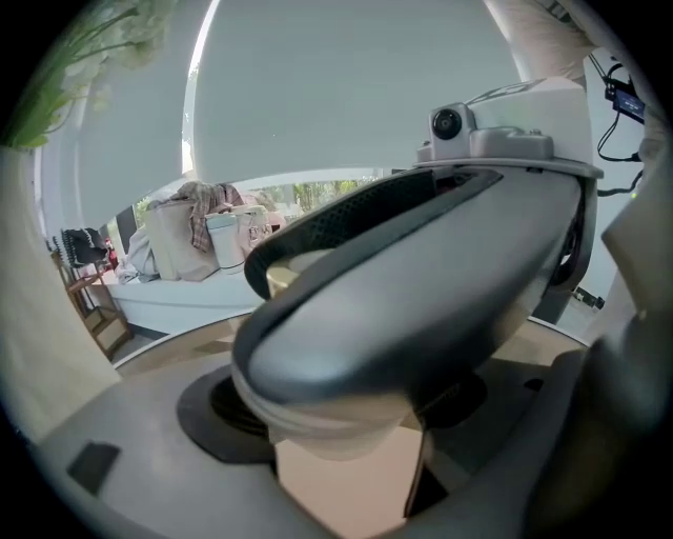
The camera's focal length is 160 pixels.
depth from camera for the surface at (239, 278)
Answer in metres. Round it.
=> 0.42 m
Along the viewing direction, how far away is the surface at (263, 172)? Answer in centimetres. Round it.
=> 49 cm
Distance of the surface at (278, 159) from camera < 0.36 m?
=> Nope
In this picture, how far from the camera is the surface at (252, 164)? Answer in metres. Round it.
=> 0.48 m
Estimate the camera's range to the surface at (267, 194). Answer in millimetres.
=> 827 mm
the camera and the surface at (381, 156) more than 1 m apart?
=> Nope
